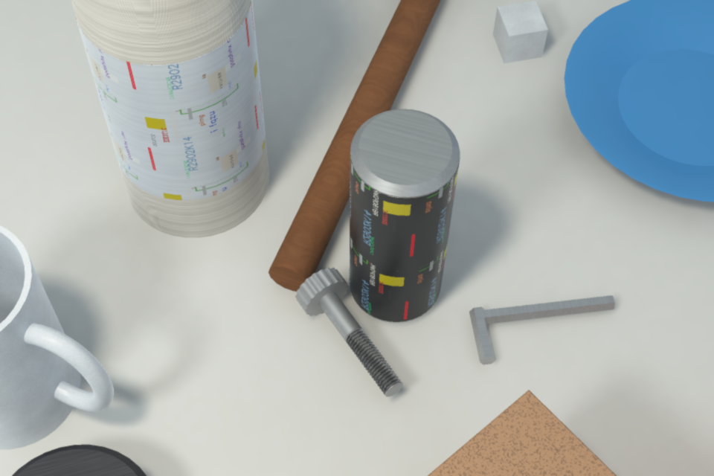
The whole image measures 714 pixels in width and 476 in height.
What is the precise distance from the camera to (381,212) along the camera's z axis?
538 millimetres

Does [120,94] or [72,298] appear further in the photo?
[72,298]

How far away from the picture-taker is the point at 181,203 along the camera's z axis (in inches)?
24.89

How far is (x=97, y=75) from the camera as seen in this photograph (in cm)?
56.5

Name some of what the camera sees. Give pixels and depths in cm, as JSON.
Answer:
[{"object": "mug", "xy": [33, 368], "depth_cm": 54.2}, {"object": "hex key", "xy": [527, 313], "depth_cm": 62.9}]

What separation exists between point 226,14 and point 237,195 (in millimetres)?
143

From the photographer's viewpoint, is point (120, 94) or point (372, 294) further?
point (372, 294)

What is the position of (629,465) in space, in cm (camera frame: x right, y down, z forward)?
(14.5, 12.1, 58.9)

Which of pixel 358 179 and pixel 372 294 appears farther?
pixel 372 294

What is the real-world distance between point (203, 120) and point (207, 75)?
0.033 metres

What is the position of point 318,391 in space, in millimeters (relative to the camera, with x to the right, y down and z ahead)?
(-21, 84, 610)

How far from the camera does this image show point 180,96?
55.3 cm

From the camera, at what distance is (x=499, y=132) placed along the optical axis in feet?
2.321

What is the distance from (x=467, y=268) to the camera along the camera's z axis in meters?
0.653

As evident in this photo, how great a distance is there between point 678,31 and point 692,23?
11mm

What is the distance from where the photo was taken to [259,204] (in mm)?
676

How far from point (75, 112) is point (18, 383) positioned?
0.230 meters

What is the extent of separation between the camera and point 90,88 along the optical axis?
0.724m
